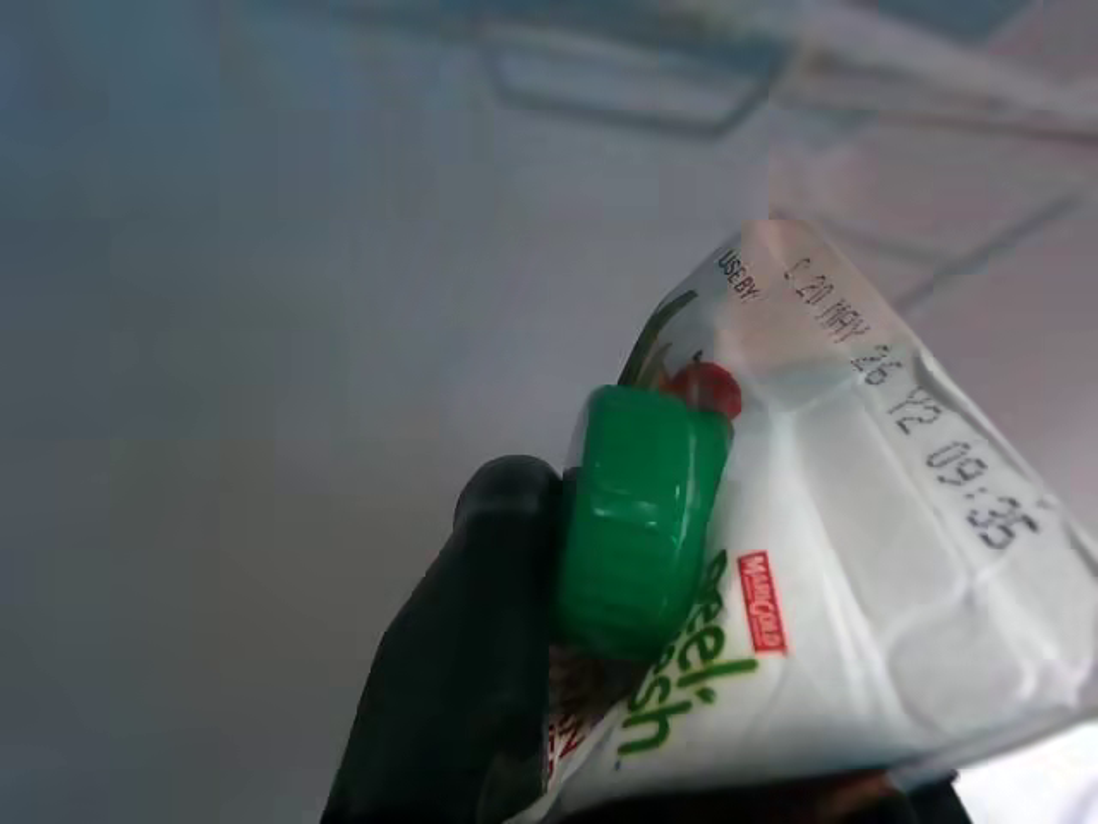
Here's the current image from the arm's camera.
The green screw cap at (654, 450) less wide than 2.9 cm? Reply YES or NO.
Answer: YES
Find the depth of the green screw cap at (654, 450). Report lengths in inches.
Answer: 2.6
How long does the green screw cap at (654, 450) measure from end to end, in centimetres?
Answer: 2.6
